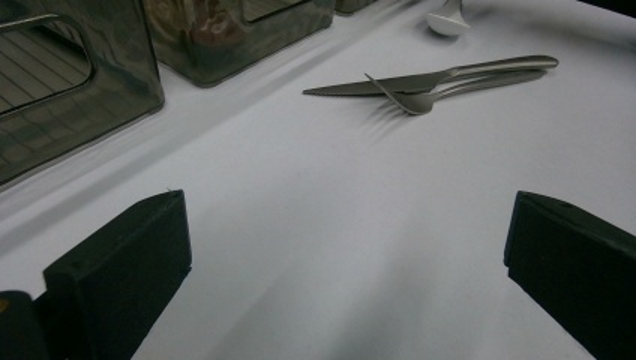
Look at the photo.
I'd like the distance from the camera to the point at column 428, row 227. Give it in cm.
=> 16.2cm
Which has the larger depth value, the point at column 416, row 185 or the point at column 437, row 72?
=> the point at column 437, row 72
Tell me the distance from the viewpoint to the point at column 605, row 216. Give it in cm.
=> 18.3cm
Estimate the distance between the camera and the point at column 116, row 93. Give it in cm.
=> 16.3cm
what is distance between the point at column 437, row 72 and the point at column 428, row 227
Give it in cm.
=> 14.8cm
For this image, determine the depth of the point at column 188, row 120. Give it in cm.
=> 18.9cm
